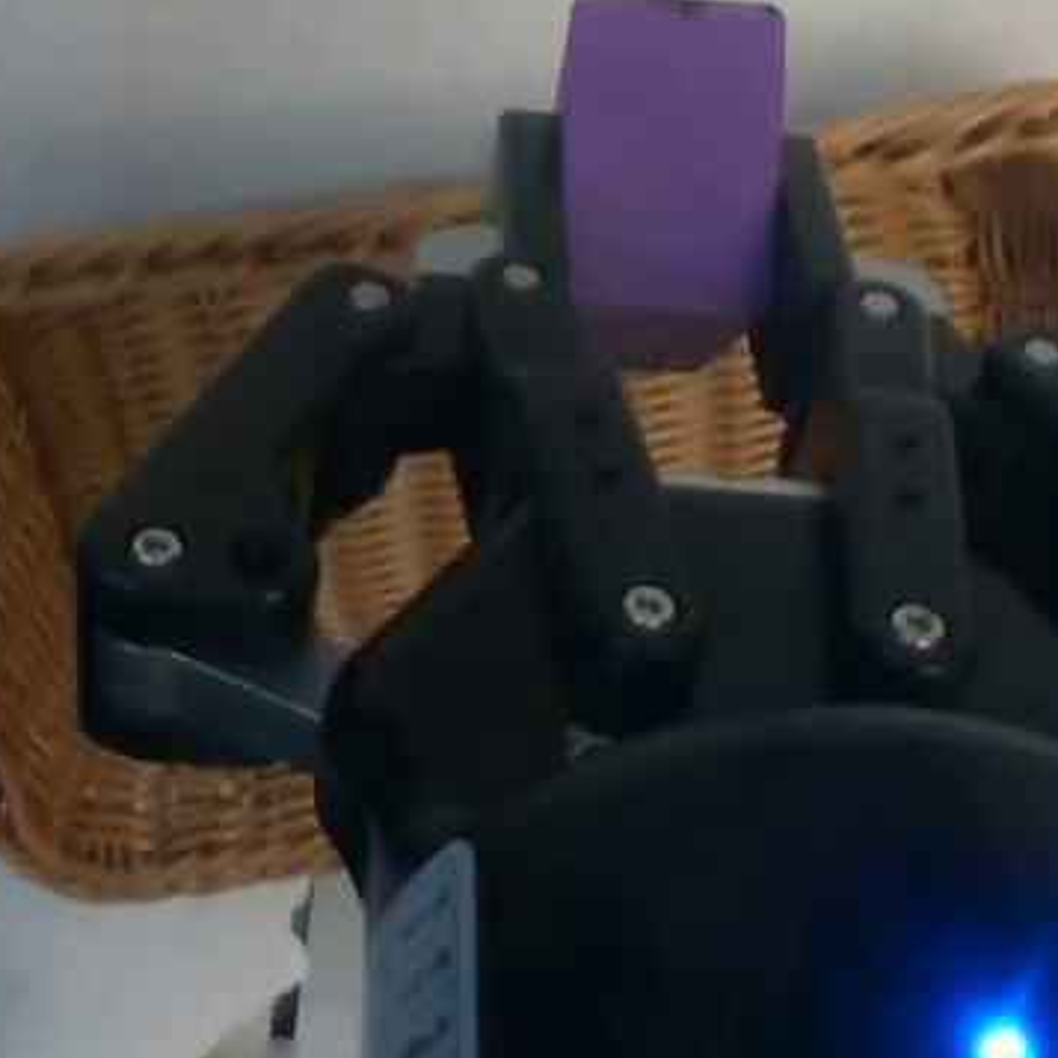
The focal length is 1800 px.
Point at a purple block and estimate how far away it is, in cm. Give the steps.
Position in the image: (671, 93)
Opposite edges: (564, 180), (777, 180)
Span in pixels = 777 − 564 = 213 px
Real span ≈ 2.4 cm
Distance = focal length × real span / span in pixels = 1800 × 2.4 / 213 = 20.3 cm
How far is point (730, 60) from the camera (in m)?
0.21
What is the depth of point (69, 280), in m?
0.37
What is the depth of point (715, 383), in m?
0.45
